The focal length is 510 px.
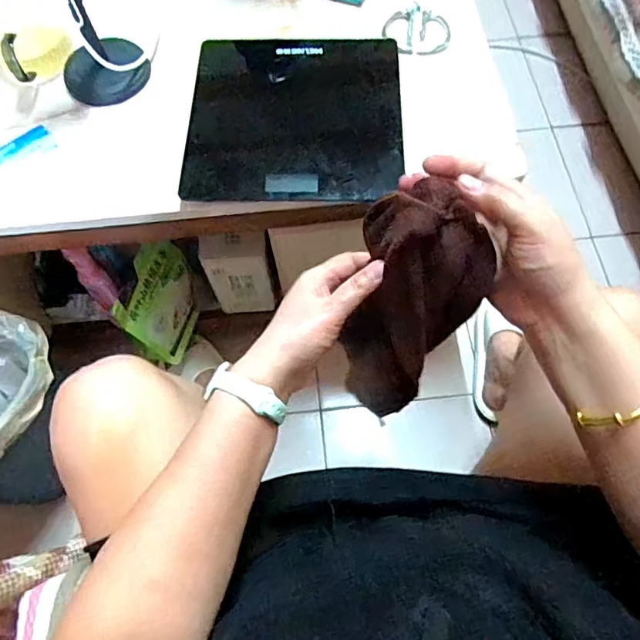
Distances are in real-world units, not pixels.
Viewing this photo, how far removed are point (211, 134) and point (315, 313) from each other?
320 mm

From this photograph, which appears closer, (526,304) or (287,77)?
(526,304)

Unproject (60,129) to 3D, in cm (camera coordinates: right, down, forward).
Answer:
(-32.8, -24.1, 64.2)

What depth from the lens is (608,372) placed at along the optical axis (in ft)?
1.12

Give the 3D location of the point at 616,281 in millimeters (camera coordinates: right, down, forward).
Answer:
(608, -78, 1041)

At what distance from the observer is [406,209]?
1.196ft

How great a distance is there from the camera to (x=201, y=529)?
0.34 meters

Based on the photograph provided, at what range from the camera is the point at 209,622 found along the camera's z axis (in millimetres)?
337

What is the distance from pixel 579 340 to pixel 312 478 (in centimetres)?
25.7

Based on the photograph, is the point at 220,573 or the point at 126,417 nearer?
the point at 220,573

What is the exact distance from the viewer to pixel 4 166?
627mm

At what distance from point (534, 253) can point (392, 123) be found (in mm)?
322

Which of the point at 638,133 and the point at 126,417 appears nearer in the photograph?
the point at 126,417

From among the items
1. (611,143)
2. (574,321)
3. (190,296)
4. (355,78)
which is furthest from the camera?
(611,143)

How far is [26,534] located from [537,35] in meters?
1.59

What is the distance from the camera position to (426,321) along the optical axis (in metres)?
0.39

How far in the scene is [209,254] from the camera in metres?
0.74

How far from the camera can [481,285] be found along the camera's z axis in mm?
378

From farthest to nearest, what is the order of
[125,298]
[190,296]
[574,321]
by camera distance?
[190,296], [125,298], [574,321]

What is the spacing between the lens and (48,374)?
68.0 centimetres

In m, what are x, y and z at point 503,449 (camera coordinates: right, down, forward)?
(0.180, 0.128, 0.500)

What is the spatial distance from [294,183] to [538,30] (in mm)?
1120

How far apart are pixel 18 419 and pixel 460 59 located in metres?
0.75
